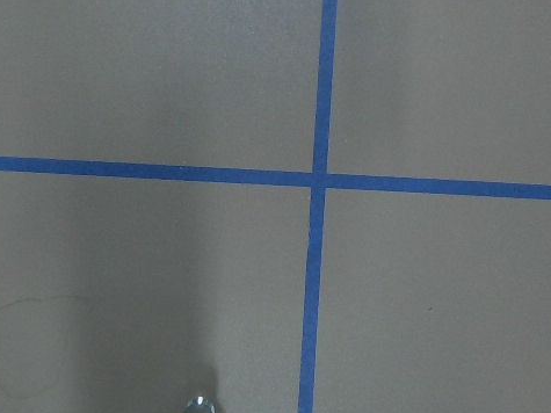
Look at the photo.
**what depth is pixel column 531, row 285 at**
14.8 in

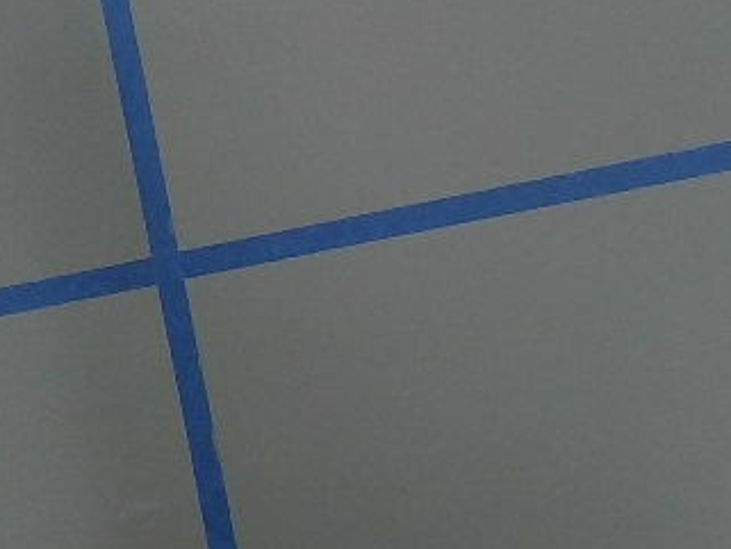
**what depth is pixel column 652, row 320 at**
14.5 in

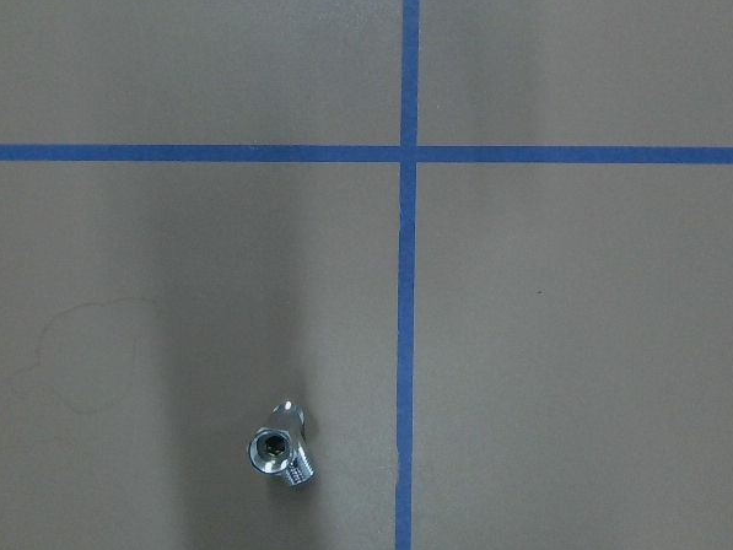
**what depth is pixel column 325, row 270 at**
13.7 in

